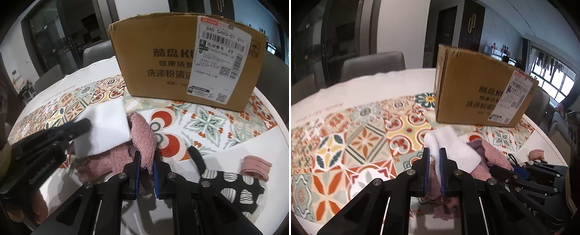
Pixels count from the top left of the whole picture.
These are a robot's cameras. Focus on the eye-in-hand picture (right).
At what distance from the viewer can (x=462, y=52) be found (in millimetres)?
138

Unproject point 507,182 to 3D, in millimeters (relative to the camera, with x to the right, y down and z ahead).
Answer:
(85, 69, 96)

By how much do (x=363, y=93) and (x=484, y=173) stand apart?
0.396 meters

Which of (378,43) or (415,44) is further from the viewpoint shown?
(415,44)

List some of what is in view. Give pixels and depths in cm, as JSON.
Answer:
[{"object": "white cloth", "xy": [450, 150], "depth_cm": 14.3}, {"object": "desk", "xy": [367, 87], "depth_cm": 35.0}, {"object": "pink towel", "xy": [493, 155], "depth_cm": 12.6}]

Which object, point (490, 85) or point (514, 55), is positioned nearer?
point (490, 85)

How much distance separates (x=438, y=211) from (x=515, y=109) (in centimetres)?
25.5

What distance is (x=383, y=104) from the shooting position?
0.270m

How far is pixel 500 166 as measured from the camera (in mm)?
122

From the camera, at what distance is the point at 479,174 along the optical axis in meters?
0.130

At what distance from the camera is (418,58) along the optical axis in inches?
48.47

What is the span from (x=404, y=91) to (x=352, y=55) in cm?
317.5

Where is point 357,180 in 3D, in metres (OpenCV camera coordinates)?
(-0.113, 0.085, 0.120)

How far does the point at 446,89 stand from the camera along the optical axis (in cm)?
18.2

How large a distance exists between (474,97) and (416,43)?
1309 mm

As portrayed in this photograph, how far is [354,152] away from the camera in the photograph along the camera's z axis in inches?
6.06

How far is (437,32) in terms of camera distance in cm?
254.4
